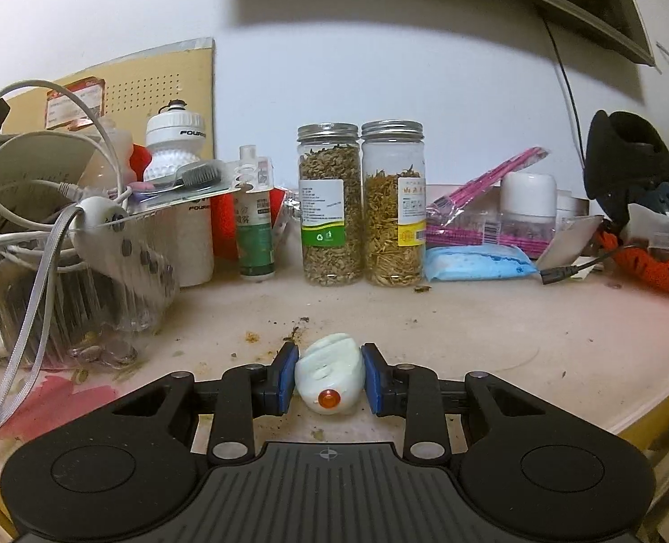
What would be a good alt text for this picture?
A black gripper with blue fingertips reaches over a cluttered, stained table holding jars, bottles and cables against a pale wall.
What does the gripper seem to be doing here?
It seems to be gripping, or about to grip, a small whitish object with an orange spot between its two fingers.
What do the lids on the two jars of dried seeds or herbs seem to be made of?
Silvery metal
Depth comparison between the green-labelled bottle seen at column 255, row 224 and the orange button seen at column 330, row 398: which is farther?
green-labelled bottle
